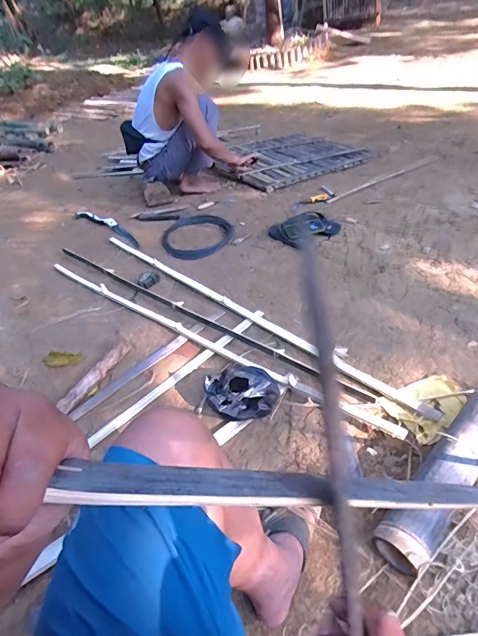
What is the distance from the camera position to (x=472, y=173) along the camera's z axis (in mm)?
2138

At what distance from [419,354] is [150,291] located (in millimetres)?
973

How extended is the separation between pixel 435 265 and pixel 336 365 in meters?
0.659

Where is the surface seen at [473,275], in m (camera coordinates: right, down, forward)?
(0.821, -0.150, 1.379)

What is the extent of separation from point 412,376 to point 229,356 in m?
0.515

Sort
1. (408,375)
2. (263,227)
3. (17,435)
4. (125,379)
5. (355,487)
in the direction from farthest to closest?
(263,227) > (125,379) > (408,375) > (355,487) > (17,435)

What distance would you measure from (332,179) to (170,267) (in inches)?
45.31

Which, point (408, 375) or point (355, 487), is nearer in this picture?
point (355, 487)

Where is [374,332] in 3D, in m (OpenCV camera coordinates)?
(0.412, 0.045, 1.200)

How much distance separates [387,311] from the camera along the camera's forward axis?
1.271 m

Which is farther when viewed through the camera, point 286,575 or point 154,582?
point 286,575

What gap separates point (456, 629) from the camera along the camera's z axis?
65.9 centimetres

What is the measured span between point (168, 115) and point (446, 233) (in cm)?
134.5

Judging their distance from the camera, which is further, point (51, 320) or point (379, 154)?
point (379, 154)

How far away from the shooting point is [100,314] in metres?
1.475

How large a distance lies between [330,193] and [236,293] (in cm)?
96.0

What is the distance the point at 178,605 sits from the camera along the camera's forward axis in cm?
37.5

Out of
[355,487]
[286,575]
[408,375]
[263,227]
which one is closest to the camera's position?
[355,487]

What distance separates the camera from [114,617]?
0.353 metres

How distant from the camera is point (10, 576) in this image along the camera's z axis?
238 mm

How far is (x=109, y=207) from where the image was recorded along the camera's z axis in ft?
6.992

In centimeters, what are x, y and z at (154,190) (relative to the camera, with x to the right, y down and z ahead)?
(-45.5, -69.0, 212.3)

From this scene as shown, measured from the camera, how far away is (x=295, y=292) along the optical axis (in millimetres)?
1383
